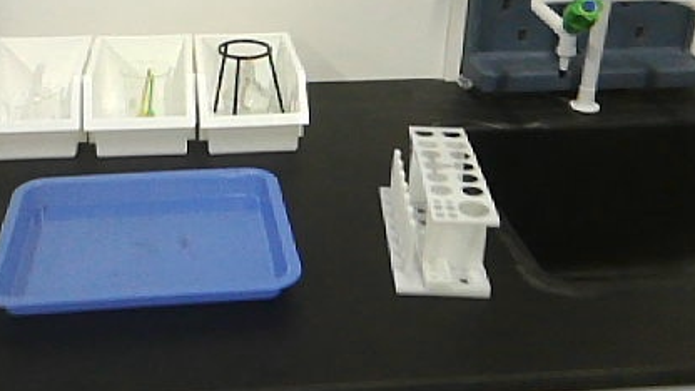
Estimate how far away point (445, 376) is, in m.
0.80
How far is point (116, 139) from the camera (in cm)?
117.6
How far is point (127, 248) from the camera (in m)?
0.96
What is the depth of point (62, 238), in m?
0.99
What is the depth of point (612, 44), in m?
1.43
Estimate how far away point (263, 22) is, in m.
1.40
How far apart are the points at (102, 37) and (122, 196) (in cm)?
37.6
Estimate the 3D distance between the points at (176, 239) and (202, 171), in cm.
12.7
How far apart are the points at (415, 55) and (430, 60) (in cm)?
2.9
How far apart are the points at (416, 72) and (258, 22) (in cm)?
29.6
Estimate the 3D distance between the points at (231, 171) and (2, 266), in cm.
32.6
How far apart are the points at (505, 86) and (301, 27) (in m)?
0.35
